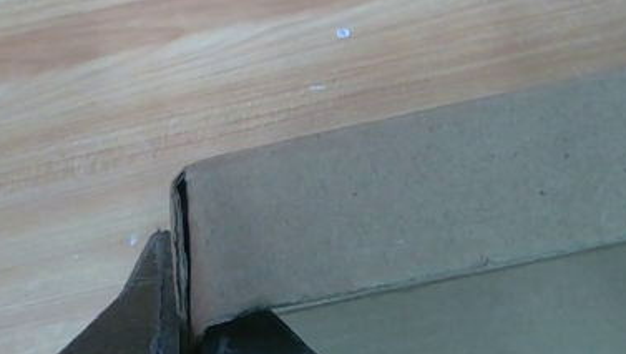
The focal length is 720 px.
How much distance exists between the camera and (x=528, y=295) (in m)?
0.184

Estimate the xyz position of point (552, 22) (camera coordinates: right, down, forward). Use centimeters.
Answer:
(6.1, -4.0, 19.7)

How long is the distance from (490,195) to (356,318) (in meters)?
0.086

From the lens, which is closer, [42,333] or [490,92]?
[42,333]

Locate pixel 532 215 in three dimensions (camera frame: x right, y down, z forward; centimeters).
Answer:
(2.7, 0.5, 9.7)

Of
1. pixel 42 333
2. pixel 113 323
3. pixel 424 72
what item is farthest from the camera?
pixel 424 72

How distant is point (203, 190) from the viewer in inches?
3.81

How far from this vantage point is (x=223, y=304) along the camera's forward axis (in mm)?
90

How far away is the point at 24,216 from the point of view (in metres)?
0.174

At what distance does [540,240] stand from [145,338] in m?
0.051

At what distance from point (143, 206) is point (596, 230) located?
0.368 ft

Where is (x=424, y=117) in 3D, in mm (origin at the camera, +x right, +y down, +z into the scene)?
(15, -8, 103)

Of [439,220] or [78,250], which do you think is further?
[78,250]

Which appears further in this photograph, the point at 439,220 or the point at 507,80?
the point at 507,80

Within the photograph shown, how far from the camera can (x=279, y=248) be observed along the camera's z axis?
93 millimetres

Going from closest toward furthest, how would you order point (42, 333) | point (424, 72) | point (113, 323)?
point (113, 323) < point (42, 333) < point (424, 72)

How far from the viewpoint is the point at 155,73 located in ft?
0.602

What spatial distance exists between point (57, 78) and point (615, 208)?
136 mm

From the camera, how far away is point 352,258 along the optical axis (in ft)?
0.306

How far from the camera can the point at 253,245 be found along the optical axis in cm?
9.3

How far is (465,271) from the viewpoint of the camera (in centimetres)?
9.4
